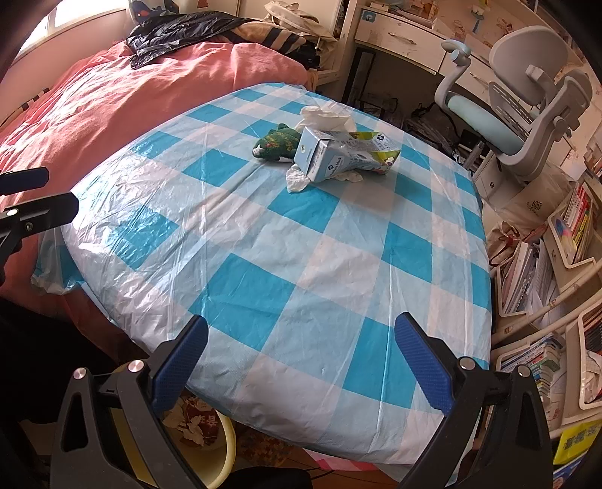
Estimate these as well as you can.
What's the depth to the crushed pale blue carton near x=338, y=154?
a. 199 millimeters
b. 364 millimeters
a. 199 millimeters
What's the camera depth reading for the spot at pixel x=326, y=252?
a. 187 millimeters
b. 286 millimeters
a. 187 millimeters
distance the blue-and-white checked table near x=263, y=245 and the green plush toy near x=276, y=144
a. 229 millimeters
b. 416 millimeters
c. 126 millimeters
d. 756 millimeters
c. 126 millimeters
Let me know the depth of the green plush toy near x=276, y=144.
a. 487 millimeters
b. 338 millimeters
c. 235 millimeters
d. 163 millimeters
c. 235 millimeters
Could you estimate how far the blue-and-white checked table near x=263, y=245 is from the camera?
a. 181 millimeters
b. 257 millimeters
a. 181 millimeters
